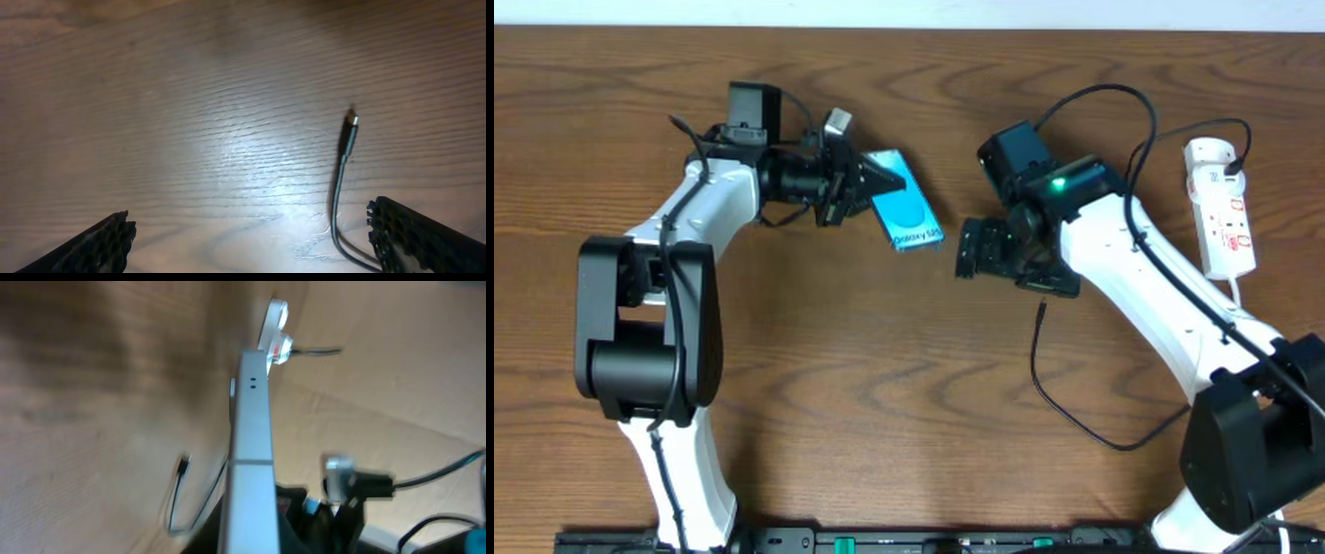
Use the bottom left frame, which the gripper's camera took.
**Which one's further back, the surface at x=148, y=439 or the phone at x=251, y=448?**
I'd go with the surface at x=148, y=439.

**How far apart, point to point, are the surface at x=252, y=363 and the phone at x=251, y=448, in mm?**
Estimated: 54 mm.

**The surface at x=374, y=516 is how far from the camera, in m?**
The surface at x=374, y=516 sits about 0.920 m away.

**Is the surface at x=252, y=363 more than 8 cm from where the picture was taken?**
yes

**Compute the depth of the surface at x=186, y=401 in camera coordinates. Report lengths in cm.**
It's 29.0 cm away.

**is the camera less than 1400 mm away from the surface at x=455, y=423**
yes

